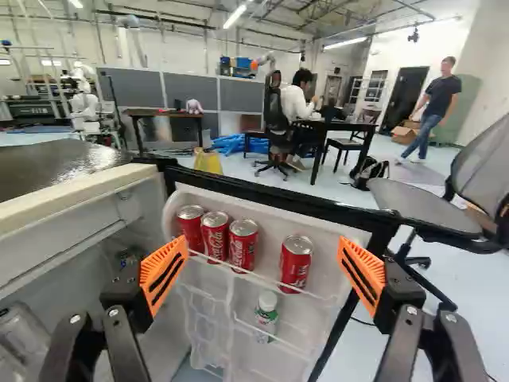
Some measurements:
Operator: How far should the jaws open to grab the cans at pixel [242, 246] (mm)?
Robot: Approx. 52 mm.
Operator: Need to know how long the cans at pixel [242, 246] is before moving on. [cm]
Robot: Approx. 9.6 cm.
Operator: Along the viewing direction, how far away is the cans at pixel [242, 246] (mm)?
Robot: Approx. 351 mm.
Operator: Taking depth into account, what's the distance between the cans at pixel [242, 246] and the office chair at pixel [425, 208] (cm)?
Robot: Approx. 97.5 cm.
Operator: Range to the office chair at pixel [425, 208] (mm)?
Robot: Approx. 891 mm.
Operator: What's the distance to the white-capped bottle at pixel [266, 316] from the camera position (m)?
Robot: Approx. 0.410 m.
